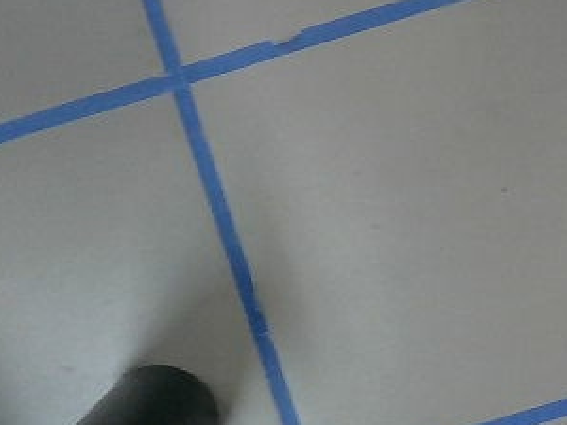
The distance between the lens and the spot at (465,235) is 47.4 cm.
The camera sees the spot at (452,182) at a depth of 47.0 cm.
The spot at (250,237) is at a depth of 48.7 cm.
The estimated depth of the spot at (367,246) from the camera is 48.1 cm.
The depth of the spot at (326,320) is 49.0 cm.
Measured from the camera, the spot at (2,76) is 48.8 cm away.
The camera is separated from the spot at (220,68) by 47.5 cm.
